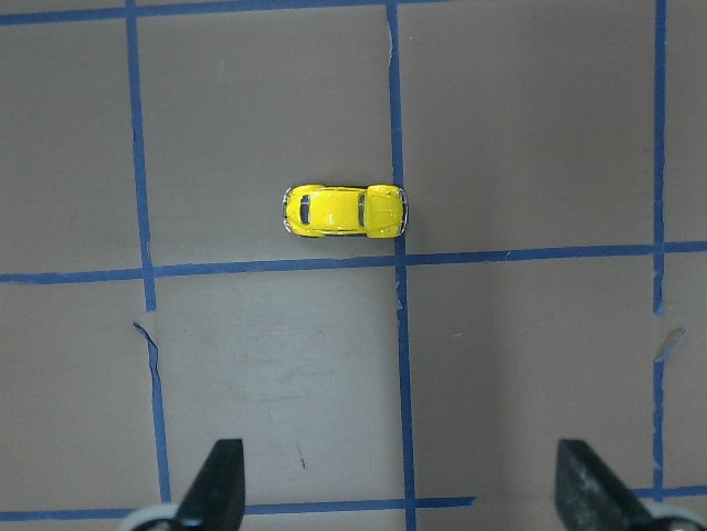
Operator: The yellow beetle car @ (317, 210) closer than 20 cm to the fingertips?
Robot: nope
